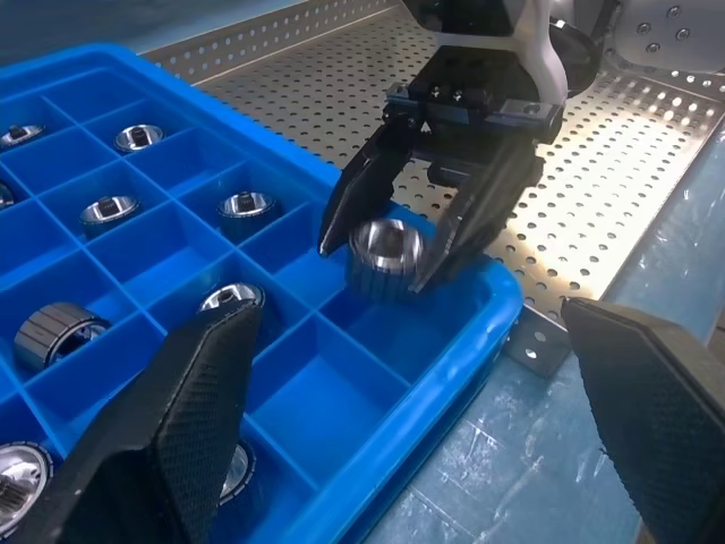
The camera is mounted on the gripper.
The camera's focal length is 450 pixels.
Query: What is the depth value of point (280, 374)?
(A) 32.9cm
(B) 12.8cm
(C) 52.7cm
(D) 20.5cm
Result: D
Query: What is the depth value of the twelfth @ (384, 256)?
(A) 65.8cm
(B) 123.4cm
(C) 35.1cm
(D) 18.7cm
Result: D
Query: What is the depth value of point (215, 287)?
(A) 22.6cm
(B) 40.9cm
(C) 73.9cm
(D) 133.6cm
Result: A
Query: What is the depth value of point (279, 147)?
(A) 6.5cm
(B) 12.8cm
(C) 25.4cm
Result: C
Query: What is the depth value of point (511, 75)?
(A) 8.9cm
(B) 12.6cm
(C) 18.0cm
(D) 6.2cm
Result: C
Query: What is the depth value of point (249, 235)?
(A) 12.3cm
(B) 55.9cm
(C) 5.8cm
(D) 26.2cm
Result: D
